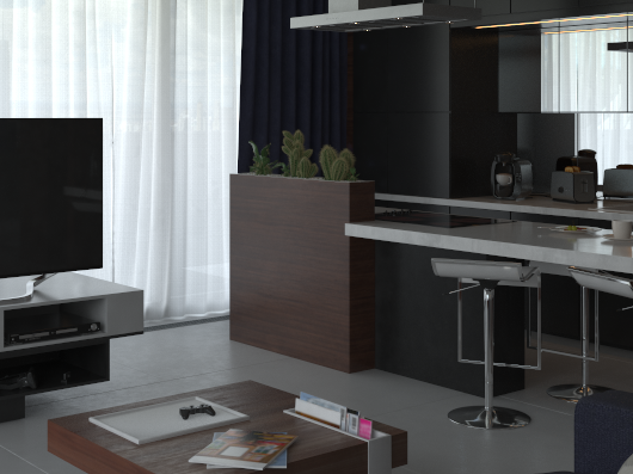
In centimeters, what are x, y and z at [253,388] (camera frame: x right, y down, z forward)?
(-22, 53, 379)

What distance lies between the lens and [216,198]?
22.8 ft

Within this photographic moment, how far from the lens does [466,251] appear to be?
4727 mm

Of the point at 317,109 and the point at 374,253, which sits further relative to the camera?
the point at 317,109

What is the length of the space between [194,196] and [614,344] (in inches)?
107

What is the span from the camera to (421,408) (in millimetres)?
4814

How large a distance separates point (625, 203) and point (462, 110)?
3.83 feet

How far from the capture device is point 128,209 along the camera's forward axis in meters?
6.52

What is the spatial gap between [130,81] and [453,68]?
2.07 metres

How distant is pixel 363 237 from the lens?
5229mm

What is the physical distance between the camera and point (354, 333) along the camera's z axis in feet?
17.8

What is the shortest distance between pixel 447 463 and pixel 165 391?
1.57m

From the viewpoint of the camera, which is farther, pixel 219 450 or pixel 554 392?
pixel 554 392

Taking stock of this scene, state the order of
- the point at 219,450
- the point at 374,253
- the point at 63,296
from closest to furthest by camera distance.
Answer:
1. the point at 219,450
2. the point at 63,296
3. the point at 374,253

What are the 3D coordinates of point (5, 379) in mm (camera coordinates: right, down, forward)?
(-1384, 627, 4755)

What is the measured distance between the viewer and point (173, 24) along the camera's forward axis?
6554mm

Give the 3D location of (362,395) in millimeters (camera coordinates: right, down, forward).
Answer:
(211, 730, 5025)

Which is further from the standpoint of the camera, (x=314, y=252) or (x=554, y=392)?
(x=314, y=252)

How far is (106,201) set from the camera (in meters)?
6.42

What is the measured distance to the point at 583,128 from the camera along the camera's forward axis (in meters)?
6.84

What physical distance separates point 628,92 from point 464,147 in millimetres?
1116

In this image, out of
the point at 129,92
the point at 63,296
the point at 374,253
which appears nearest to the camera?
the point at 63,296

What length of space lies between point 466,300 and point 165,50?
8.87 ft
